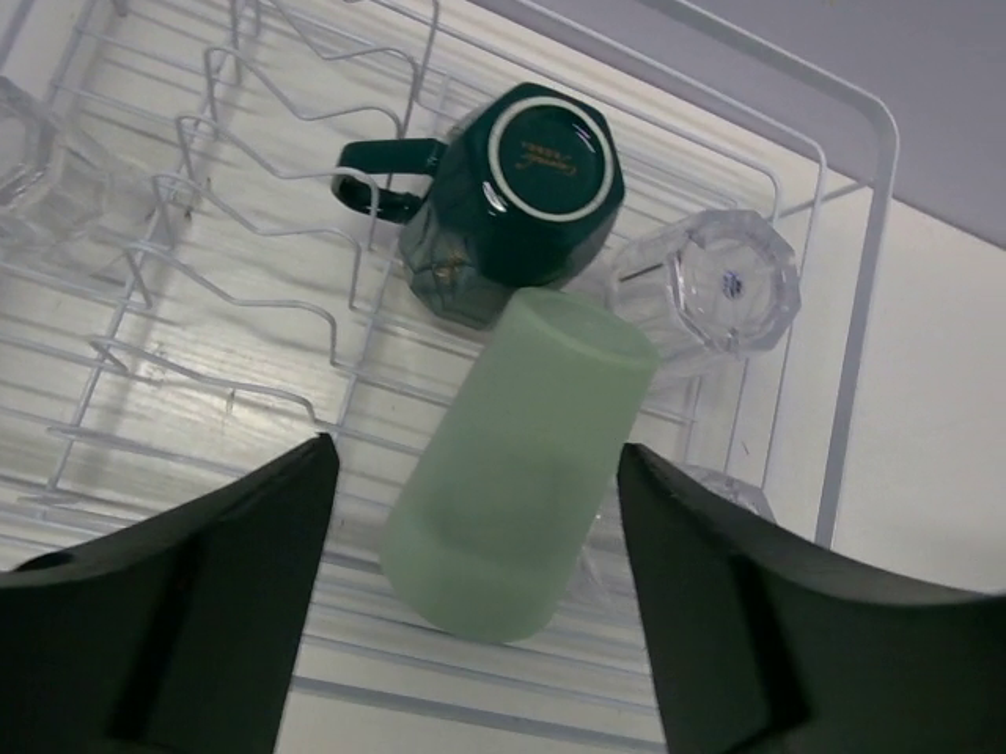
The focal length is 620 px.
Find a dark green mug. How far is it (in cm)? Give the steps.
Pixel: (519, 208)
Edges: (460, 121), (552, 286)
Size in pixels = √((552 - 460)² + (286 - 121)²) = 189 px
Physical size ≈ 7.0 cm
Depth = focal length × physical size / size in pixels = 620 × 7.0 / 189 = 23.0 cm
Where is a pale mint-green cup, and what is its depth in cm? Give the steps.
Pixel: (491, 519)
Edges: (441, 628), (595, 304)
Size in pixels = √((595 - 441)² + (628 - 304)²) = 359 px
Physical size ≈ 14.2 cm
Depth = focal length × physical size / size in pixels = 620 × 14.2 / 359 = 24.5 cm
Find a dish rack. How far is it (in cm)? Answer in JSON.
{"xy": [257, 325], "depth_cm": 31.6}
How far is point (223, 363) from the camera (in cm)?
31.0
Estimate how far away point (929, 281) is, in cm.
44.2
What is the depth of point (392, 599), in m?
0.32
